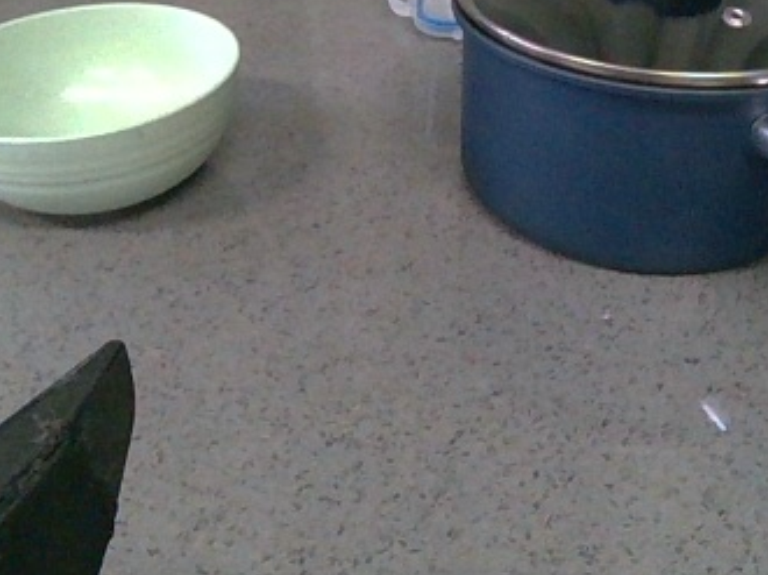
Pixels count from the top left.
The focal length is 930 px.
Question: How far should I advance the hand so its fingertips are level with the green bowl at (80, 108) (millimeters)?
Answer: 327 mm along the approach axis.

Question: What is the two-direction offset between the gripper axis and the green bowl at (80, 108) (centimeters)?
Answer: The gripper should go 17.5 cm to the left and 13.4 cm down.

